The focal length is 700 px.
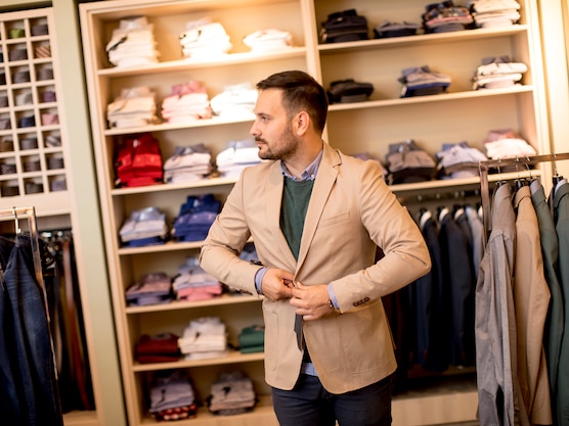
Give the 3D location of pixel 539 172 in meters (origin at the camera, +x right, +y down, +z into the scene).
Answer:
(1.35, -0.22, 3.73)

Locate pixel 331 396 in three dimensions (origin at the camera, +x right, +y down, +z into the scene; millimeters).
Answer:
(134, 532, 2024)

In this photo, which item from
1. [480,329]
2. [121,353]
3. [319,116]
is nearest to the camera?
[319,116]

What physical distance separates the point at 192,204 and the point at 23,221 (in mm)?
1069

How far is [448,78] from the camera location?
3801 millimetres

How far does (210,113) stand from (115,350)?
138 cm

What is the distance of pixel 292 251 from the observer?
6.72ft

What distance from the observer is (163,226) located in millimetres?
3804

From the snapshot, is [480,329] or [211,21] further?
[211,21]

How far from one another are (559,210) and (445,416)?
1.67 meters

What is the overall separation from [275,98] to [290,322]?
2.14ft

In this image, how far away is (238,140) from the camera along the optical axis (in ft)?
13.4

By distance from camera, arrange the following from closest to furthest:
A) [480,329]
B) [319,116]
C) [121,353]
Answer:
[319,116] < [480,329] < [121,353]

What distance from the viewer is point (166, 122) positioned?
398cm

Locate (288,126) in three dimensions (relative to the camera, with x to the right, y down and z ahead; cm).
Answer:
(1, -25, 202)

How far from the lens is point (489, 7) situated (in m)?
3.76

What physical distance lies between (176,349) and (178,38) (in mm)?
1781

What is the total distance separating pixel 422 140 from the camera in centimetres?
411

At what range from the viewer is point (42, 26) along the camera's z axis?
12.2 feet

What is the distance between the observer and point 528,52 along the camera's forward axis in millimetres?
3809

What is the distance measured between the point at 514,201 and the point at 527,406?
73 centimetres

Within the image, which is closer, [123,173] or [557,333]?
[557,333]
